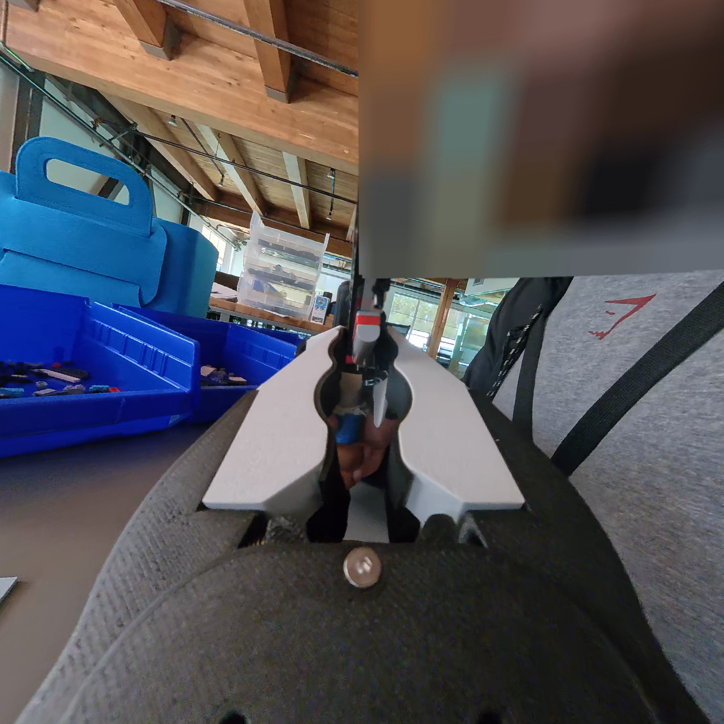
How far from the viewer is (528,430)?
232 millimetres

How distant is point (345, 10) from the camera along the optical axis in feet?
8.111

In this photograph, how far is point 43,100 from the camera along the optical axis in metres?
3.707

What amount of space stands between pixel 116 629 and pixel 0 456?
0.293 meters

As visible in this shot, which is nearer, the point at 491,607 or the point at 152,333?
the point at 491,607

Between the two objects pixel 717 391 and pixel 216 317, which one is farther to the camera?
pixel 216 317

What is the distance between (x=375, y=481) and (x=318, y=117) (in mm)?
4222

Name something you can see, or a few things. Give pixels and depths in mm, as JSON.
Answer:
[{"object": "partly built lego model", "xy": [366, 333], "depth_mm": 110}, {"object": "table", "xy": [78, 529], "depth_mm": 189}, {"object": "blue bin", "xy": [117, 376], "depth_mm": 392}]

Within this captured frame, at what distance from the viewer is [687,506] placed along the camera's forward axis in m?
0.130

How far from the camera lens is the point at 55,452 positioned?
0.839 feet

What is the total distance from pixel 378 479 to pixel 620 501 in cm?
21.9

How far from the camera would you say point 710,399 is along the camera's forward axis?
13.7 cm

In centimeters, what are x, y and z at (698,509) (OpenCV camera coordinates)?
(14.0, 6.1, 12.6)

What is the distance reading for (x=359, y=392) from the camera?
0.787ft

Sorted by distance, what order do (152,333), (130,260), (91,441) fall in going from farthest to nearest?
(130,260), (152,333), (91,441)

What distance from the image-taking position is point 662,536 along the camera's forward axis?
0.439 ft

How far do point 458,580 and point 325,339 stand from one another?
0.295 feet

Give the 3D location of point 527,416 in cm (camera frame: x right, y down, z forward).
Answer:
(13.1, 4.3, 24.0)
